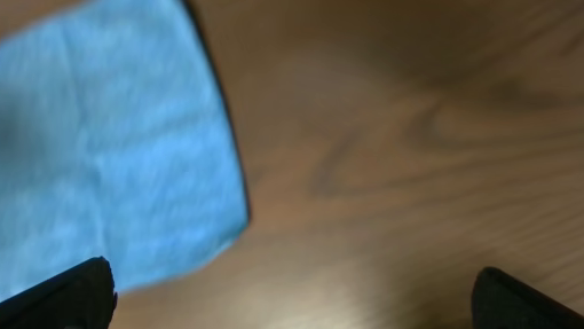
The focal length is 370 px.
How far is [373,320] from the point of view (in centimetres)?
30.1

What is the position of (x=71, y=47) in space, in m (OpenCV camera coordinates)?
(-0.236, -0.125, 0.391)

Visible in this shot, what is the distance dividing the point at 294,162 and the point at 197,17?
175mm

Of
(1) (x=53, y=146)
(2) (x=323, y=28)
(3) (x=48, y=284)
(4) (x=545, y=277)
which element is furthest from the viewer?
(1) (x=53, y=146)

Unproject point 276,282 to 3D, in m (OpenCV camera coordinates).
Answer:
(-0.013, 0.101, 0.322)

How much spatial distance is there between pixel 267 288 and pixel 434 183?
0.17 meters

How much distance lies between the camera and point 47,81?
1.291 ft

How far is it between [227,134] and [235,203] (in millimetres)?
63

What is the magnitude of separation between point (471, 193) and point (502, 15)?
5.82 inches

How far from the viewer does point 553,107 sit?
285 mm

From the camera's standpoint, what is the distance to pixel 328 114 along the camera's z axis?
32.5 cm

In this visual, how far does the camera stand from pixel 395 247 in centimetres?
30.3

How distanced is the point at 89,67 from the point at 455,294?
1.328 ft

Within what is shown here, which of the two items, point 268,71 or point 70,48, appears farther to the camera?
point 70,48

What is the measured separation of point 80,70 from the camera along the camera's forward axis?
1.264ft

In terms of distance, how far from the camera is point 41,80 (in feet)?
1.30

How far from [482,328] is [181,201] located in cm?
29.5

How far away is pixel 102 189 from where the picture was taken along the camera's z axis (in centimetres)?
36.5

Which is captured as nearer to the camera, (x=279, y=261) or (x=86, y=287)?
(x=86, y=287)

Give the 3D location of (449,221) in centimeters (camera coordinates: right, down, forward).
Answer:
(12.5, 4.5, 29.5)

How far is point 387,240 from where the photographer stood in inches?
11.99

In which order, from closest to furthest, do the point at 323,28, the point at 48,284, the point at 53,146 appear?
the point at 48,284 → the point at 323,28 → the point at 53,146

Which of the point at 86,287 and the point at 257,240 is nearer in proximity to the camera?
the point at 86,287
